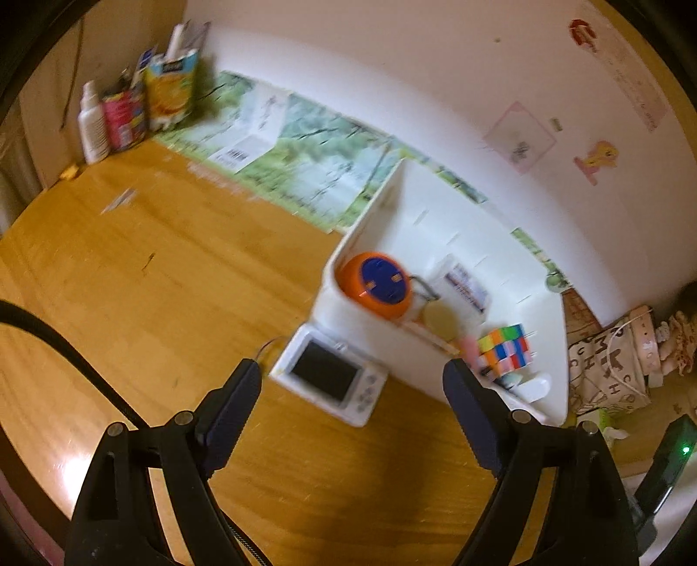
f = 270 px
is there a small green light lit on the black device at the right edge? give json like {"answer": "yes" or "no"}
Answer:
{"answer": "yes"}
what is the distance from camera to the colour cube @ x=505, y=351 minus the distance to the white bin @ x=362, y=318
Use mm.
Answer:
79
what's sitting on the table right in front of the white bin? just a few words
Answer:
a small white device with a dark screen
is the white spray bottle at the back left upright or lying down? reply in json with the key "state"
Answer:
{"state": "upright"}
